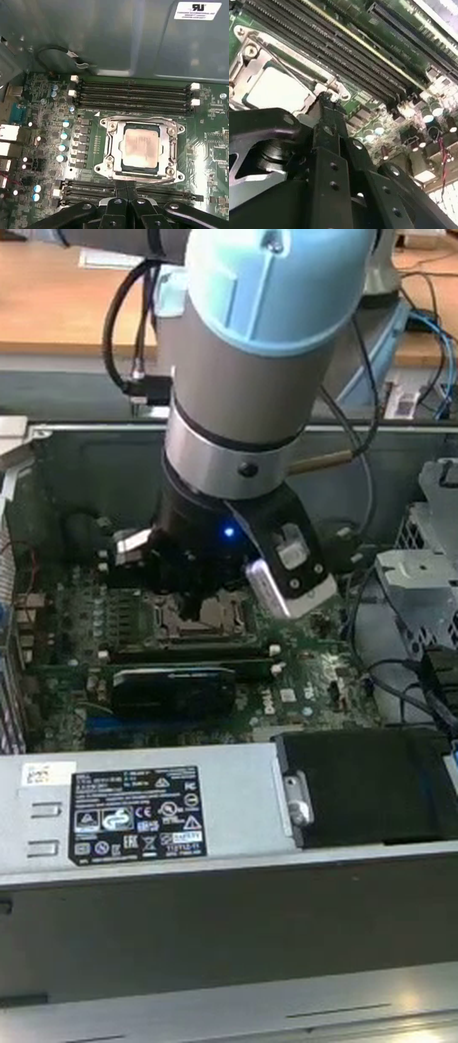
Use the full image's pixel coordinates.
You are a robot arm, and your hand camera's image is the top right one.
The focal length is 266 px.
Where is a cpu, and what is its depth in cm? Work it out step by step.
Location: (275, 87)
Edges: (256, 82), (302, 107)
Size in pixels = √((302 - 256)² + (107 - 82)²) = 52 px
True size ≈ 4.3 cm
Distance from the camera = focal length · true size / size in pixels = 266 · 4.3 / 52 = 22.0 cm
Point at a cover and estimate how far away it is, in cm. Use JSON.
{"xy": [246, 66], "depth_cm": 19.8}
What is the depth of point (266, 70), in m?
0.197
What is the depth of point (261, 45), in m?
0.185
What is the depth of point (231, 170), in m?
0.092
